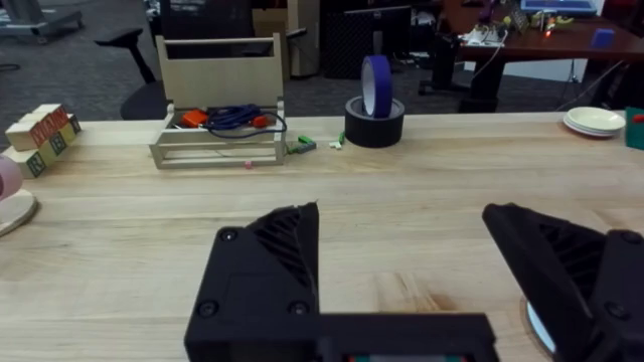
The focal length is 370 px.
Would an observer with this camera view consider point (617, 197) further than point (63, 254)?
Yes

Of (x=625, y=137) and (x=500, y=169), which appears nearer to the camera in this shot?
(x=500, y=169)

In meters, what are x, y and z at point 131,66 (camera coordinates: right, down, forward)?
(-1.865, -1.171, 3.639)

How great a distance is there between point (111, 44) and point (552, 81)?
3.204m

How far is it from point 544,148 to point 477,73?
1.006 meters

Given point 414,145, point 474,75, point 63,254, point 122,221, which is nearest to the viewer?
point 63,254

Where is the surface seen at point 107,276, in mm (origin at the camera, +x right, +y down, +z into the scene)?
(-219, 94, 379)

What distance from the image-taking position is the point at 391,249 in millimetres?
400

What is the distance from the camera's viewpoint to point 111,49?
4109 millimetres

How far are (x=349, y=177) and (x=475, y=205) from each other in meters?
0.166

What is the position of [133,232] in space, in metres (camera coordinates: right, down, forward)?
(-0.218, 0.056, 0.430)

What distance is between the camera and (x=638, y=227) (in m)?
0.420

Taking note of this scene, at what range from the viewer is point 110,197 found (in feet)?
1.589

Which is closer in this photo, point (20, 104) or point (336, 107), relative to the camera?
point (336, 107)

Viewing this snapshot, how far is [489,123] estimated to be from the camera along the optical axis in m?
0.636

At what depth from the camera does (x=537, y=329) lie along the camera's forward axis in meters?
0.313

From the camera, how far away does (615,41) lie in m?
1.328

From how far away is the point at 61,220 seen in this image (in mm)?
449

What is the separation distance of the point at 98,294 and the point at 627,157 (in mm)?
710

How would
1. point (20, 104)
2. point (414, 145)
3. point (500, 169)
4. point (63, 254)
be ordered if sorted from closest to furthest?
point (63, 254) → point (500, 169) → point (414, 145) → point (20, 104)

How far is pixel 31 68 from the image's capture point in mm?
3659

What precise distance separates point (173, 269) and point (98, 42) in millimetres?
1575

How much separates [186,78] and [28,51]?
483.7 cm
